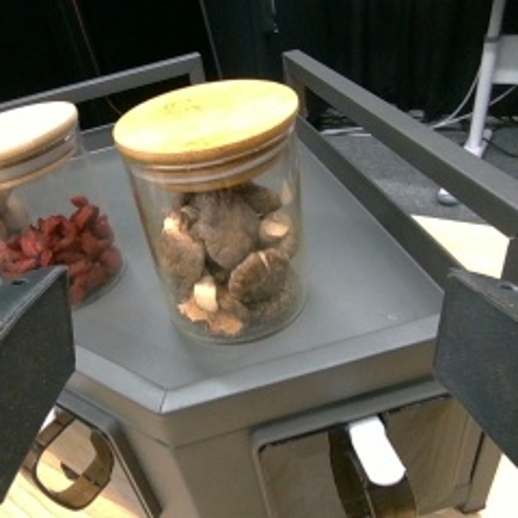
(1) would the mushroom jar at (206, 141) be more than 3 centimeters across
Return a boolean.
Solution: true
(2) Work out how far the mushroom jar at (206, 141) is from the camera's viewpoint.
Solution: Maybe 0.147 meters.
